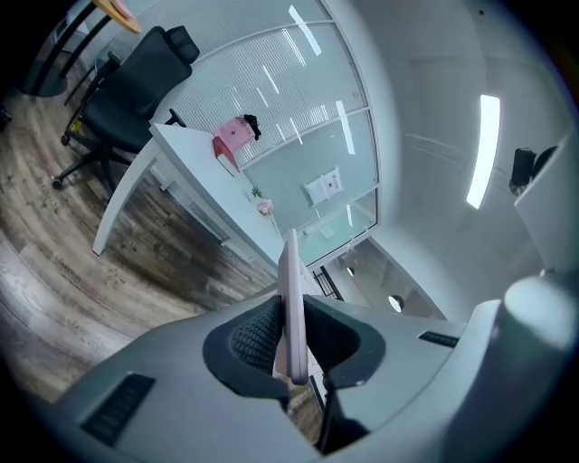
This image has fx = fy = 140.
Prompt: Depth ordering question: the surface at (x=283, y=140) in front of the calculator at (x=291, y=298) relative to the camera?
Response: No.

